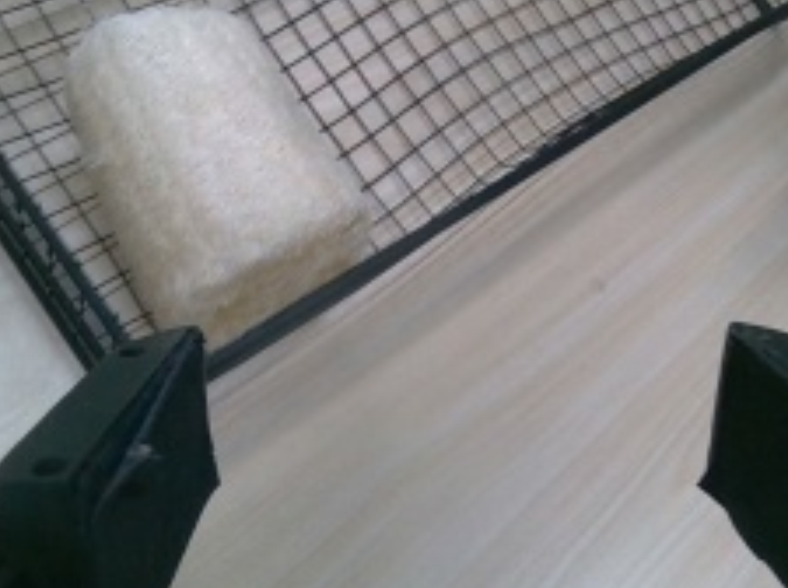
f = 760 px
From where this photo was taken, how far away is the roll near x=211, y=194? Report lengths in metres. 0.181m.
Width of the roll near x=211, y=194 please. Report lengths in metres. About 0.058m.
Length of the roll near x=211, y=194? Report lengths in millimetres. around 84mm
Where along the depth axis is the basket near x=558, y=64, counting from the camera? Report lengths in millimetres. Estimated at 319mm.
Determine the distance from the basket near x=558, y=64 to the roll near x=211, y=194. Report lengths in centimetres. Approximately 19.5cm.
